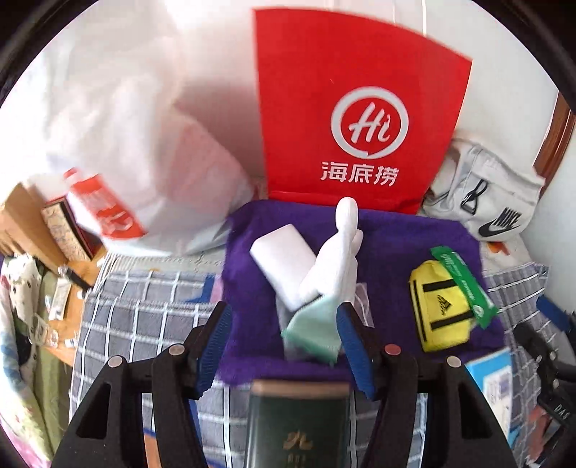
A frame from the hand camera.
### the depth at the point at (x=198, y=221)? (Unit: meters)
0.228 m

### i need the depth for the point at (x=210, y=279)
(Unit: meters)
0.259 m

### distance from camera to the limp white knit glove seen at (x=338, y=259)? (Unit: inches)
6.9 in

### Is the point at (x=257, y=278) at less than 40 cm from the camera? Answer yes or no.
yes

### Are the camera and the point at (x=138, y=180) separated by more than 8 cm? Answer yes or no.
yes

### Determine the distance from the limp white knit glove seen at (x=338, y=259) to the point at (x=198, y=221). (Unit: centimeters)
15.2 cm

